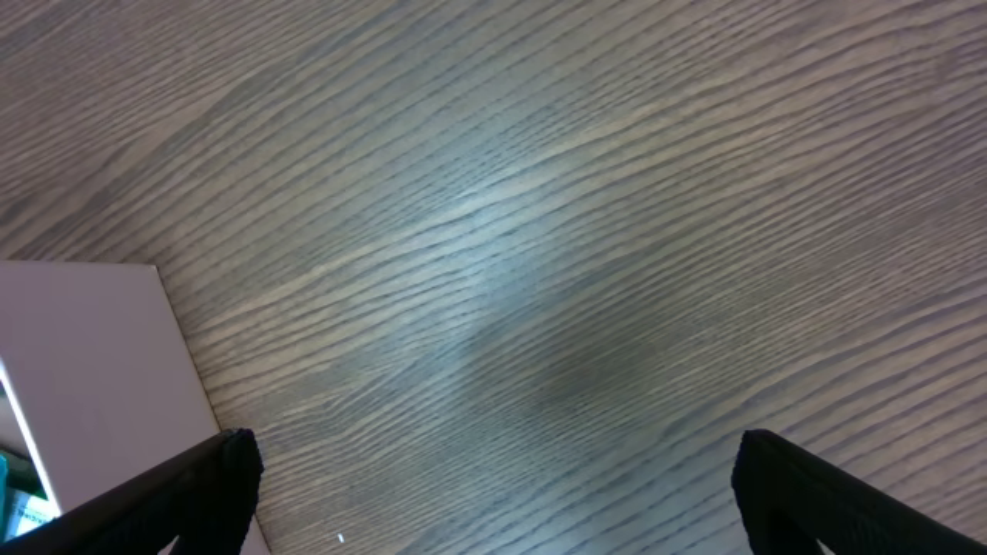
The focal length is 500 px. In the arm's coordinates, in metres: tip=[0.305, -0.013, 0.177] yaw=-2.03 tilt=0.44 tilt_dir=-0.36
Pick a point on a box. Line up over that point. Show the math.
Box: at (97, 370)
Where the gripper would land: (505, 339)
Offset right in the picture ≈ -0.189 m
Offset up in the picture ≈ -0.010 m
Picture right, in the arm's axes = (cos(yaw), sin(yaw)) = (cos(-2.03), sin(-2.03)) = (-0.443, -0.896)
Picture up, in the arm's axes = (-sin(yaw), cos(yaw)) = (0.896, -0.443)
Move = offset right × picture right + offset up × picture up = -0.189 × (-0.443, -0.896) + (-0.010) × (0.896, -0.443) = (0.075, 0.174) m
New position = tip + move = (0.305, -0.013) + (0.075, 0.174) = (0.380, 0.161) m
Length of the move = √(0.075² + 0.174²) = 0.189 m
Lined up before moving (within 0.02 m)? 0.189 ≥ 0.02, so no
